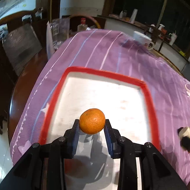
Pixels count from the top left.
Judging by eye, the point at [81, 124] is 10.3 cm from the camera.
Between the point at [168, 99] and the red-rimmed white tray at [150, 102], the distance is 13.7 cm.
Ranking the point at [55, 35] and the point at [77, 94] by depth, the farther comes out as the point at [55, 35].
